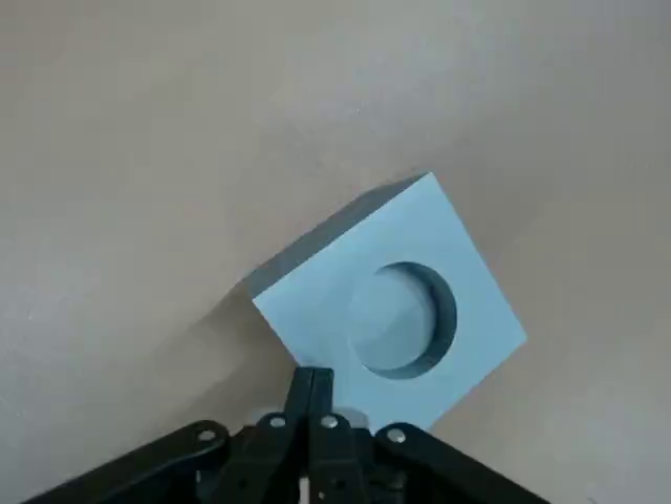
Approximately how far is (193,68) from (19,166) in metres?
0.099

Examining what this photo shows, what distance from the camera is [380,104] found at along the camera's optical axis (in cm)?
24.3

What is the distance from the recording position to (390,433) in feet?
0.346

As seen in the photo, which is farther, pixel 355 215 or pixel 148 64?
pixel 148 64

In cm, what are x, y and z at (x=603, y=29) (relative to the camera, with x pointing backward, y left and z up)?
(-27.9, -18.4, 15.7)

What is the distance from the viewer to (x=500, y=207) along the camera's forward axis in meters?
0.267

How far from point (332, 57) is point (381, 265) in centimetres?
13.9

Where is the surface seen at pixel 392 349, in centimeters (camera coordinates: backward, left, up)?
(-18.1, -2.5, -4.1)

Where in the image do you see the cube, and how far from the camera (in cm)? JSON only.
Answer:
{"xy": [393, 305], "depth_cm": 18.1}

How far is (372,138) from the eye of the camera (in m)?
0.243

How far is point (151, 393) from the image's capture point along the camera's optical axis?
8.70 inches

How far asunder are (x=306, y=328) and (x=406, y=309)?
4.9 centimetres

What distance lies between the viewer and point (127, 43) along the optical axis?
20.8 cm

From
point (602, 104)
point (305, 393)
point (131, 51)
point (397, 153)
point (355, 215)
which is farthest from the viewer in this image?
point (602, 104)

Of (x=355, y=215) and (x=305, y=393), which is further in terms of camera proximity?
(x=355, y=215)

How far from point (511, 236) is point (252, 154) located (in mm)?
175

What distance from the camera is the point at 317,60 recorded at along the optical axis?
0.761 ft

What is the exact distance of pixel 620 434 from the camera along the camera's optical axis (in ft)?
1.000
